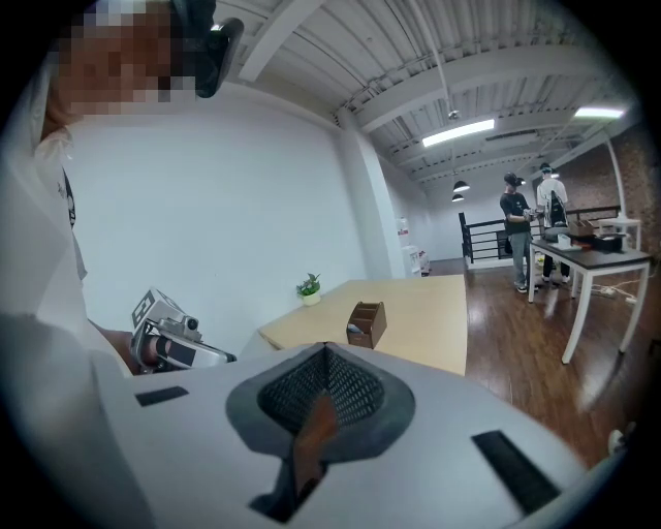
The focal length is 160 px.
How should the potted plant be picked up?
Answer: Gently, by the pot, keeping it upright
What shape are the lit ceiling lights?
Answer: Long, thin rectangles
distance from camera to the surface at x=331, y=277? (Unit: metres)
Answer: Maybe 1.38 m.
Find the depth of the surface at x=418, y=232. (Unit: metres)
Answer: It's 3.78 m away.
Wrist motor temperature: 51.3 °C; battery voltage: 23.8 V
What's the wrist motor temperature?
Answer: The wrist motor is at 51.3 °C.
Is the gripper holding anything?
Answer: I can't see it holding anything.
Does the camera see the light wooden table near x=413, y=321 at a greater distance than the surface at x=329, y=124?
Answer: No.
